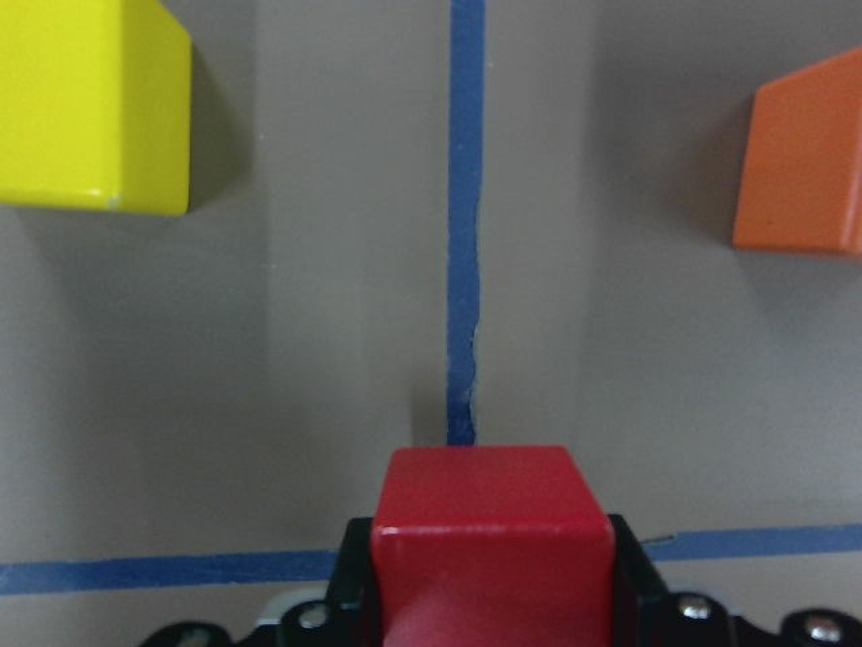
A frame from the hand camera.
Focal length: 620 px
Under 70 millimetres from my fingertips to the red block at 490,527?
Yep.
